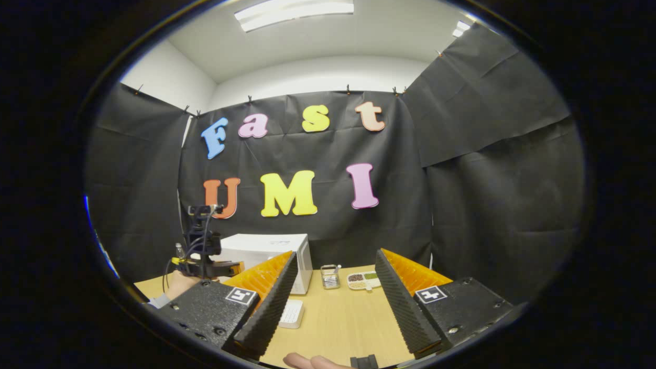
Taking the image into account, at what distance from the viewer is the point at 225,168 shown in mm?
1042

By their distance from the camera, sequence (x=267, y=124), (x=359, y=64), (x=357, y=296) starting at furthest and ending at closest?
(x=359, y=64)
(x=267, y=124)
(x=357, y=296)

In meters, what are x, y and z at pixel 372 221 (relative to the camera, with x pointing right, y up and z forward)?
(0.282, -0.267, 1.025)

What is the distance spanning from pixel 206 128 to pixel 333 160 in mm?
1143

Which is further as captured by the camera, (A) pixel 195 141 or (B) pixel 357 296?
(A) pixel 195 141

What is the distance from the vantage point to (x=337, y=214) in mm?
1025

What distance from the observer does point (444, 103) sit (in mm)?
722

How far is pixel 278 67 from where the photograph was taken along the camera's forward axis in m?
1.764

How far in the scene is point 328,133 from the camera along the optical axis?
1.125 m

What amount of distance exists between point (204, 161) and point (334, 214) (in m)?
1.084

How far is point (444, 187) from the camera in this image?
863 mm

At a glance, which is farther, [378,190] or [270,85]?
[270,85]

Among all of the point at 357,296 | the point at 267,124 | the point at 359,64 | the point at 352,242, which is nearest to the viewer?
the point at 357,296

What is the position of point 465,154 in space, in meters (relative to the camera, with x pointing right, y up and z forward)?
(0.725, 0.183, 0.651)

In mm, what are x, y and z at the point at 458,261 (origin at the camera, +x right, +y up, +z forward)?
(765, -512, 653)

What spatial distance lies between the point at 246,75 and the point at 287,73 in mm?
723

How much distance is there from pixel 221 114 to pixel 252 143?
0.525m

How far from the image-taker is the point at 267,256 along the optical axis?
0.549 m

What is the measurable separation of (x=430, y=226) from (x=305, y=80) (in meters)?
2.155

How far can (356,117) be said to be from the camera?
1152 mm

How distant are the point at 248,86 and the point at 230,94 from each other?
0.930 feet

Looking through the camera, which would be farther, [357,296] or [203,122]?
[203,122]

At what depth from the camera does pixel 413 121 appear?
110.9 cm
